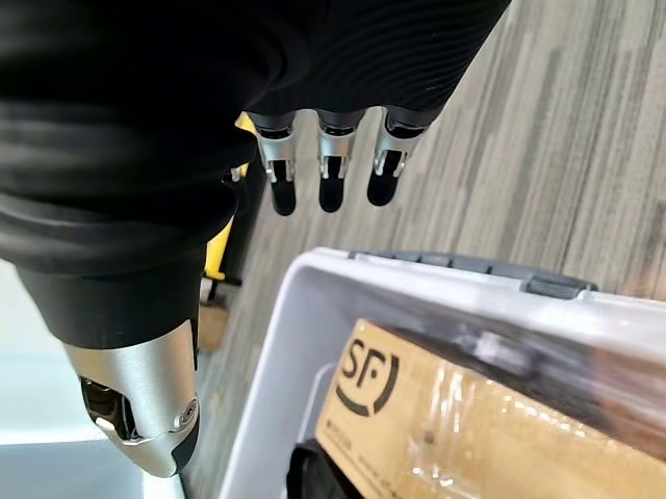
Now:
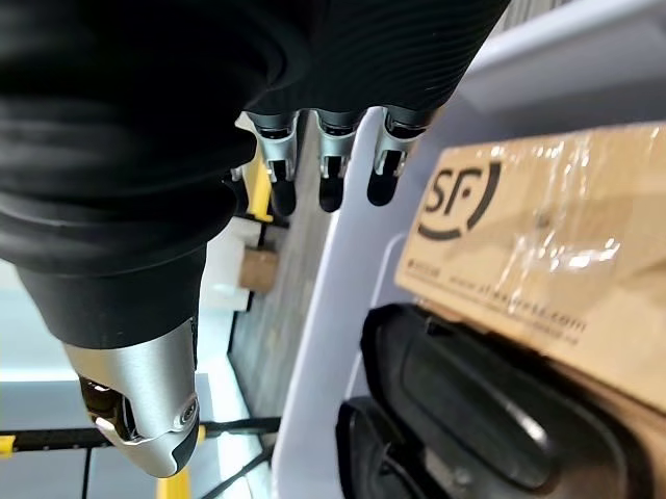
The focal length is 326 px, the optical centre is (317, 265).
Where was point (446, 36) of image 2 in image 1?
on the gripper
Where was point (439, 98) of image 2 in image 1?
on the gripper
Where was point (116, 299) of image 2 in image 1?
on the gripper
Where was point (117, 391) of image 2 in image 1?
on the gripper
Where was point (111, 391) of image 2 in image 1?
on the gripper
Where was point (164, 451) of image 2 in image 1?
on the gripper
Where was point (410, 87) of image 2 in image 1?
on the gripper
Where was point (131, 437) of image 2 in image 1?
on the gripper
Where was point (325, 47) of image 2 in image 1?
on the gripper
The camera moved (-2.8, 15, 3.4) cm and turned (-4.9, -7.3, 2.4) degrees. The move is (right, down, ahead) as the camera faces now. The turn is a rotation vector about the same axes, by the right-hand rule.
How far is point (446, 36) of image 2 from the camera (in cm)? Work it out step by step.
Same point in image 1: it moves with the camera, so can't triangulate
Estimated depth ≈ 6.7 cm
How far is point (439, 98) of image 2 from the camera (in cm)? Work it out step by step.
Same point in image 1: it moves with the camera, so can't triangulate
Estimated depth ≈ 9.0 cm
